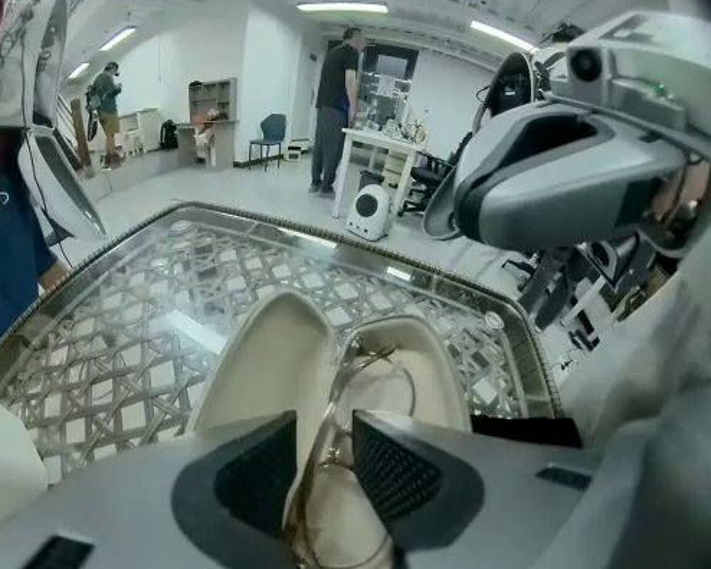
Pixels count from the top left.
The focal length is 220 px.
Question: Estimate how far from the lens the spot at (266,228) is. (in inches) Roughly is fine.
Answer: 12 inches

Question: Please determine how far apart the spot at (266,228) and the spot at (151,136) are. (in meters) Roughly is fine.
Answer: 4.40 meters

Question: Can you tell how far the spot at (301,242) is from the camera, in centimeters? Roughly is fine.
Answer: 31 centimeters

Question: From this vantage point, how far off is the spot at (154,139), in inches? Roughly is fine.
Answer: 92 inches

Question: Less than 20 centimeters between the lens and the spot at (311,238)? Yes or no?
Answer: No

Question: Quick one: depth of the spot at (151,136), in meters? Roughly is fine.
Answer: 2.26 meters

